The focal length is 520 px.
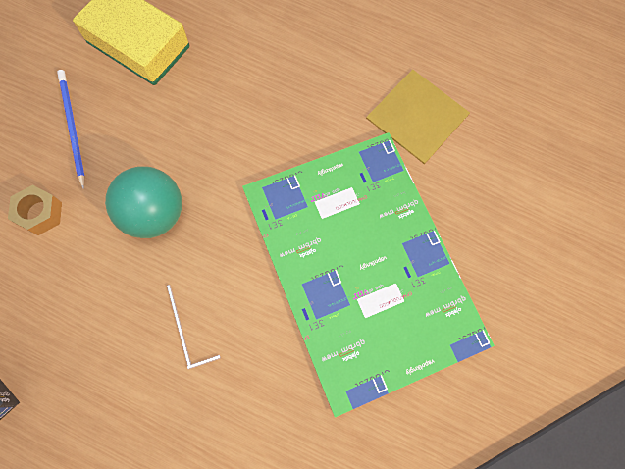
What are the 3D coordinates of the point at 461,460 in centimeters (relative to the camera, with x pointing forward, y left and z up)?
(45.8, -13.2, -20.0)

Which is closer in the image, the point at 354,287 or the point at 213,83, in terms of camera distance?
the point at 354,287

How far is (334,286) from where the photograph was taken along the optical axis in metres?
0.491

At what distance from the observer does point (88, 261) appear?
0.506 meters

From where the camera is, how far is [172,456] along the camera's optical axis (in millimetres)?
458

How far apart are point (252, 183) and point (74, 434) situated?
0.901ft

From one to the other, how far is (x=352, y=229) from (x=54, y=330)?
11.48 inches

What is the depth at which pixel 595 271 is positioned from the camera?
1.665ft

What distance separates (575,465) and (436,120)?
352mm

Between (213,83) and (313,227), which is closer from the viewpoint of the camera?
(313,227)

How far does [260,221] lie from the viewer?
20.05 inches

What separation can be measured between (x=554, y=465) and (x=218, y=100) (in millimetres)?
475

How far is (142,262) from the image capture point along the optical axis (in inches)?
19.93

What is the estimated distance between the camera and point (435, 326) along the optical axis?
1.580 ft

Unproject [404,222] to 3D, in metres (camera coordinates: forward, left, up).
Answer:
(0.510, -0.091, 0.012)

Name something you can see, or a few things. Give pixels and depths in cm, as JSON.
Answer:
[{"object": "book", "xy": [365, 273], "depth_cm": 49.5}, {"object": "nut", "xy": [26, 202], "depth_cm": 51.2}, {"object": "pencil", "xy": [71, 127], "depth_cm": 53.9}, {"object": "hex key", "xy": [182, 337], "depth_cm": 48.3}]

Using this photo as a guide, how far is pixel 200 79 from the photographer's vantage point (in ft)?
1.849
